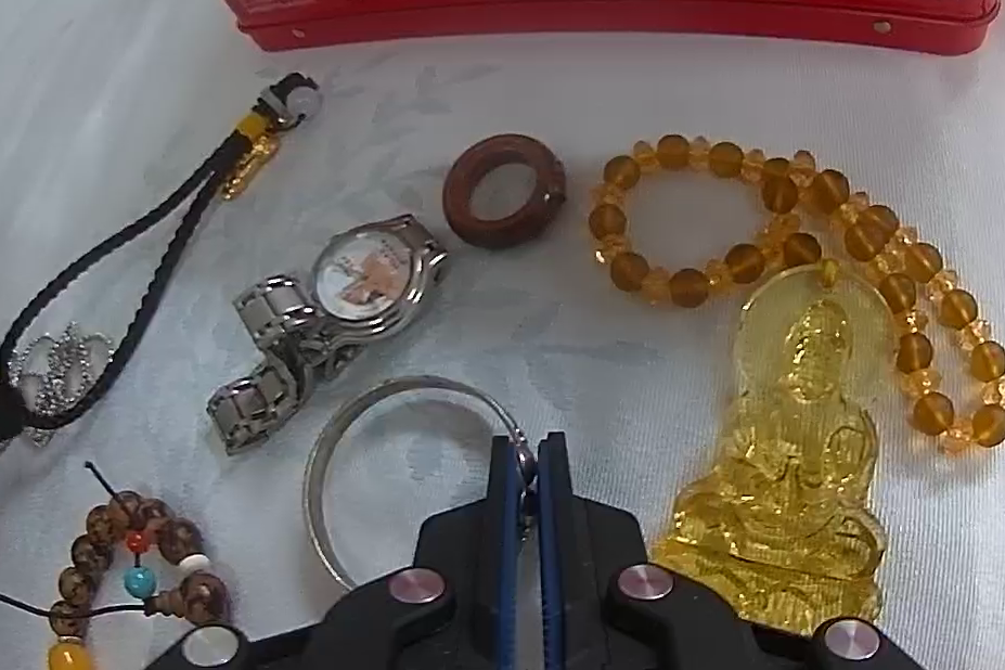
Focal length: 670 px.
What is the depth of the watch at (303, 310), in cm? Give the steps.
True span ≈ 2.7 cm
Edges: (275, 275), (347, 365)
Apparent span = sqrt((347 - 275)^2 + (365 - 275)^2) = 115 px
Depth = focal length * true span / apparent span = 670 * 2.7 / 115 = 15.7 cm
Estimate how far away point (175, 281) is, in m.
0.184
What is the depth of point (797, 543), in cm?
10.5
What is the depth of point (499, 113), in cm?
17.3
